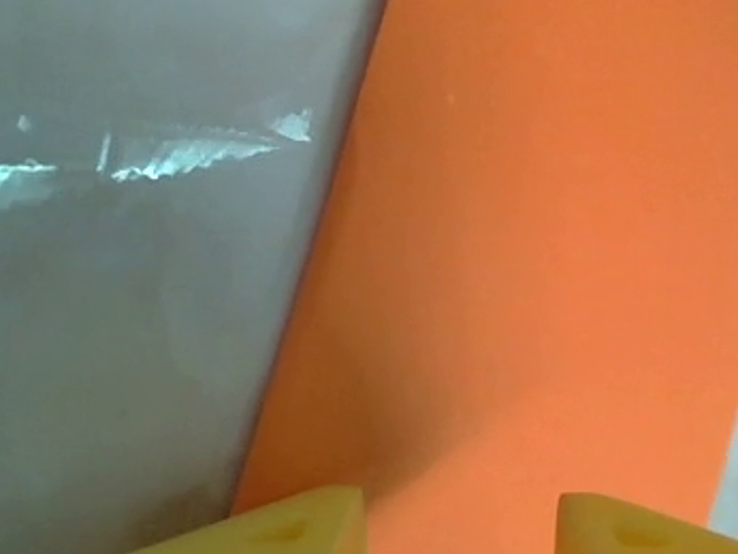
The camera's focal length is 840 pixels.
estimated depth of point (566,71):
11.2 cm
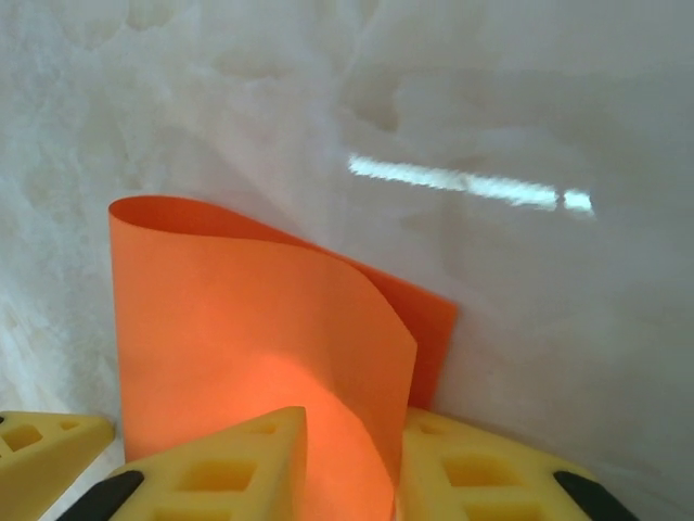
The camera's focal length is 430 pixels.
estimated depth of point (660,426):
6.7 cm
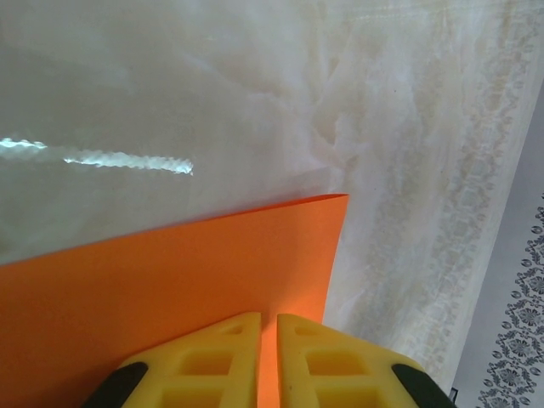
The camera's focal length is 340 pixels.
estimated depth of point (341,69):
9.8 cm
